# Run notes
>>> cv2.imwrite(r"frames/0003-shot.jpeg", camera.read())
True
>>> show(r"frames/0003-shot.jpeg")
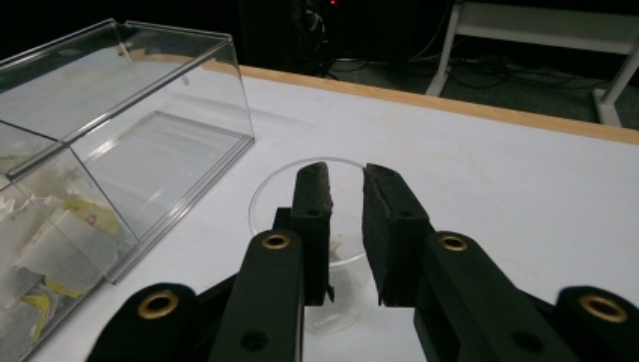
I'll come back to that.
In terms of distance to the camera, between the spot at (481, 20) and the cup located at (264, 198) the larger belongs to the spot at (481, 20).
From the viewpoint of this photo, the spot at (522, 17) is 1458 mm away.
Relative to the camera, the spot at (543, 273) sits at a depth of 228 mm.
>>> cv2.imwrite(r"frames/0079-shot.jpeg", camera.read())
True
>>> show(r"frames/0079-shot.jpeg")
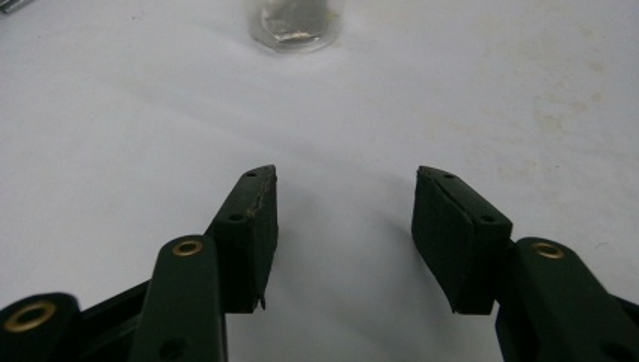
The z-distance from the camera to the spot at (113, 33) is 168 mm.
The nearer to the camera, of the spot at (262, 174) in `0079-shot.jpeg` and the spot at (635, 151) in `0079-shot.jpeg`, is the spot at (262, 174) in `0079-shot.jpeg`.
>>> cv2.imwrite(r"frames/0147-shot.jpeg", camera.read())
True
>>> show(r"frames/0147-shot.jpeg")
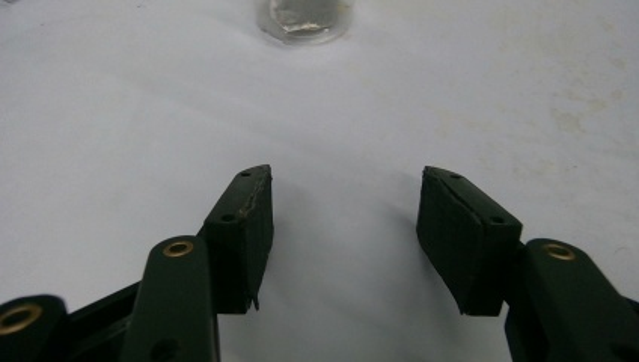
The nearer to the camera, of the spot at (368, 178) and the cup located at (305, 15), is the spot at (368, 178).
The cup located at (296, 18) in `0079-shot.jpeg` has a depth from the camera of 174 mm.
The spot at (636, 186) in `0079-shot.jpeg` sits 122 mm from the camera.
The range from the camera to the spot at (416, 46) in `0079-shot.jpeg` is 163 mm.
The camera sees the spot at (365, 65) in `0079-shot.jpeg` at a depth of 156 mm.
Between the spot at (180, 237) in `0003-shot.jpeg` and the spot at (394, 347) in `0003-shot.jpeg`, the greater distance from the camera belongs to the spot at (180, 237) in `0003-shot.jpeg`.
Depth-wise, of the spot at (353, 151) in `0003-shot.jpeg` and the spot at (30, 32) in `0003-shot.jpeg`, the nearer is the spot at (353, 151) in `0003-shot.jpeg`.
